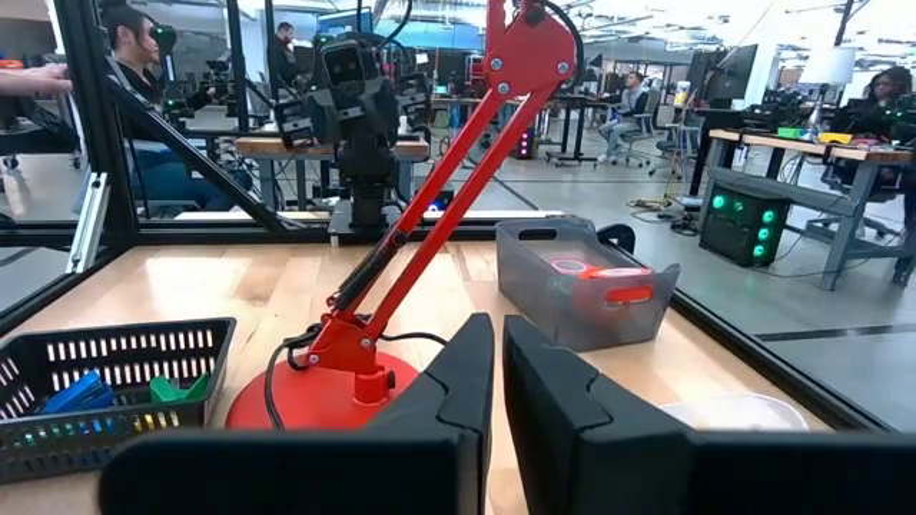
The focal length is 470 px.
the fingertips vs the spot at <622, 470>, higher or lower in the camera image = Higher
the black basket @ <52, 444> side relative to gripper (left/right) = Left
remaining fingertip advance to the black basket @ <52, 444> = 0.128 meters
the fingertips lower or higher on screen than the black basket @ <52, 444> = Higher
